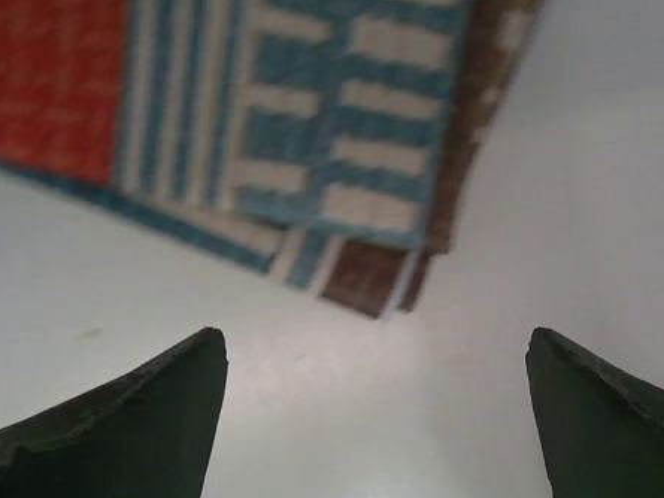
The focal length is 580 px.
[INFO] pixel (114, 45) depth from viewpoint (inches): 7.7
[INFO] pixel (593, 43) depth from viewpoint (inches): 8.1
[INFO] pixel (525, 442) depth from viewpoint (inches): 9.9
[INFO] pixel (261, 306) depth from viewpoint (inches): 9.2
[INFO] pixel (493, 9) depth from viewpoint (inches): 7.7
[INFO] pixel (97, 339) depth from viewpoint (inches): 9.3
[INFO] pixel (376, 258) z-depth (inches): 8.6
[INFO] true distance pixel (97, 339) to pixel (493, 9) (inches): 7.6
